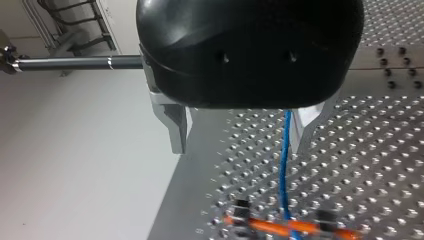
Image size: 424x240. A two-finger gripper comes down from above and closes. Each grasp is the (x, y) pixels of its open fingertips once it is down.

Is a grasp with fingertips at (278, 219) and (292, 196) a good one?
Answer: No

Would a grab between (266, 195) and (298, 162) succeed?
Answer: No

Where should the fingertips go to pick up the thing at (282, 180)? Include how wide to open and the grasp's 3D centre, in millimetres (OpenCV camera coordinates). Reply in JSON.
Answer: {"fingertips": [[267, 196], [299, 196]], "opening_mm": 30, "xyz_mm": [65, 65, 293]}

